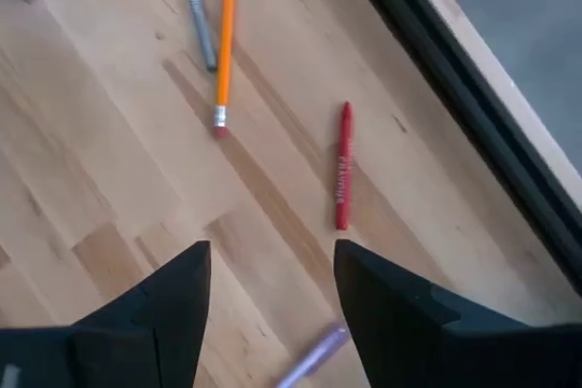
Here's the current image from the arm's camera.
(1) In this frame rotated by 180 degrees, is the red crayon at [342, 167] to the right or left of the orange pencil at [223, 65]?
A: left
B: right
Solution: A
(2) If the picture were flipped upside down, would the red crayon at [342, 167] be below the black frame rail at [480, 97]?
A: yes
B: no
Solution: B
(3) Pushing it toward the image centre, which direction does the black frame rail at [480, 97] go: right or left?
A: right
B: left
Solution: B
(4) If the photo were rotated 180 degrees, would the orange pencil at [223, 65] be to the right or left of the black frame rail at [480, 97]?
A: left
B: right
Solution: B
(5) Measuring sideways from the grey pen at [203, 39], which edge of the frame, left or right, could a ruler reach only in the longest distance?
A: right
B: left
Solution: A
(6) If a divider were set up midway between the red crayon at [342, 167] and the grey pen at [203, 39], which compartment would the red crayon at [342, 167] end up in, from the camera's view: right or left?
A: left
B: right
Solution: B
